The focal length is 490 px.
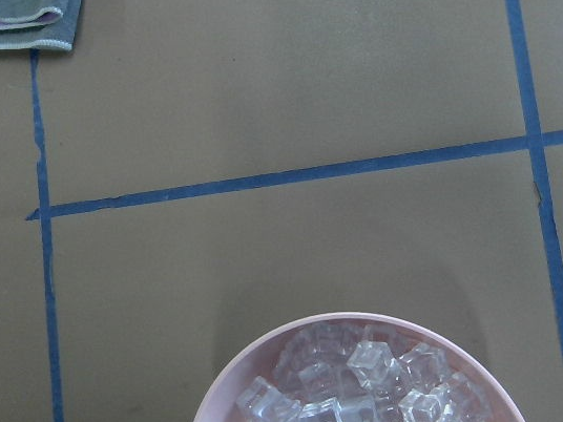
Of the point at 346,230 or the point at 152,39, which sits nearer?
the point at 346,230

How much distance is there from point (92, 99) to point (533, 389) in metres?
0.420

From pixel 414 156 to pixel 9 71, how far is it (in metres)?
0.368

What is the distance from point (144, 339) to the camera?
408 millimetres

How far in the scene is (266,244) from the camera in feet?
1.278

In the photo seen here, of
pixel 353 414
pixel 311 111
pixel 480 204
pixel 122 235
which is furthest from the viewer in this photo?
pixel 122 235

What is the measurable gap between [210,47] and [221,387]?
26.9cm

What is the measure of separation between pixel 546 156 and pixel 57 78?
41.1 cm

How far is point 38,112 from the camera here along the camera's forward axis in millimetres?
439

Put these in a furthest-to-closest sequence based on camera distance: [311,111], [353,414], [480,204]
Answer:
[311,111]
[480,204]
[353,414]

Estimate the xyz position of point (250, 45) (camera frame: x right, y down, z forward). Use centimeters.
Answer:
(-2.6, -13.7, 40.0)

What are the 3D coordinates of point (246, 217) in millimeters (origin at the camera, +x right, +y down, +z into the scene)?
(-28, 5, 394)

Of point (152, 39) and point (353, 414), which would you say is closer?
point (353, 414)

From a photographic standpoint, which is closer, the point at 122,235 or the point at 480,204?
the point at 480,204

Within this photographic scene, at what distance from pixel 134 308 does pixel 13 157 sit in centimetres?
17.8

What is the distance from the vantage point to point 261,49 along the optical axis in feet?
1.304

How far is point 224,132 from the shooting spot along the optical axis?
15.79 inches

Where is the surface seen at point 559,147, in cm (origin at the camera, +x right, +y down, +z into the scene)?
(20.2, -4.6, 34.6)

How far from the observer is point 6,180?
442 millimetres

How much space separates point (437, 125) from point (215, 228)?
0.193m

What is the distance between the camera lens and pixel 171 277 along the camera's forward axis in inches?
15.96

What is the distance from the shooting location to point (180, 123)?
410mm

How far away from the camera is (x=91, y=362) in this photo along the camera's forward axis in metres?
0.417
